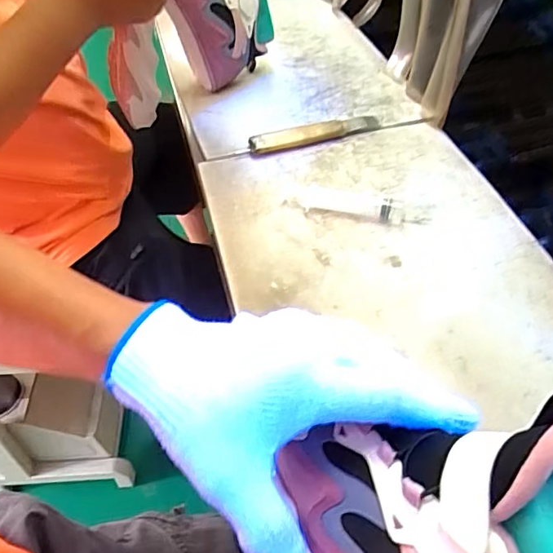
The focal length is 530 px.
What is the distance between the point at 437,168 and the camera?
593 millimetres

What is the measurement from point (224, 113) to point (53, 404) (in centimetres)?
63.5

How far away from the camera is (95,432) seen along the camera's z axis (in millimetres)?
1019

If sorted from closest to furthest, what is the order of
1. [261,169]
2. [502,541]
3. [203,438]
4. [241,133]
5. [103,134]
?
1. [502,541]
2. [203,438]
3. [261,169]
4. [241,133]
5. [103,134]

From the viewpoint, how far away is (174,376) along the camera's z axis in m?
0.28

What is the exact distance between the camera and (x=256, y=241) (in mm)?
524

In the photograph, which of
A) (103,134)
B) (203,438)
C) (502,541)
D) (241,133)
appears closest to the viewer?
(502,541)

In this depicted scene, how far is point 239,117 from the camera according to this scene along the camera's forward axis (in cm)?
68.2

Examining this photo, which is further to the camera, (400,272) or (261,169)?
(261,169)

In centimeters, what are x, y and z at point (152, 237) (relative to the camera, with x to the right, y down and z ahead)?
(-17.7, -5.5, 75.2)

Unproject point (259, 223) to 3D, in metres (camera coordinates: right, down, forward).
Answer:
(-0.017, -0.053, 0.539)

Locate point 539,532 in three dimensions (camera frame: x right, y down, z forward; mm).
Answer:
(100, 98, 203)

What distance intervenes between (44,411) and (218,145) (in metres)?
0.64

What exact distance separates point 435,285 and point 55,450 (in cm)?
85.7

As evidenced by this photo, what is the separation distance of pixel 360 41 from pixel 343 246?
43.9 centimetres

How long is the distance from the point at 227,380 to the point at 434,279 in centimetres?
27.9

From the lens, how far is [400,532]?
241 mm

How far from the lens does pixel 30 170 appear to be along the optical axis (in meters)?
0.64

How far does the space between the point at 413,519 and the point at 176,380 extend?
13.1cm

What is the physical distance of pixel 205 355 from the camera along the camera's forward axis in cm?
28.7

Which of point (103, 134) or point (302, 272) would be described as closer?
point (302, 272)

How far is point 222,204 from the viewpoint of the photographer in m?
0.57

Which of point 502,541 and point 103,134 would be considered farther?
point 103,134
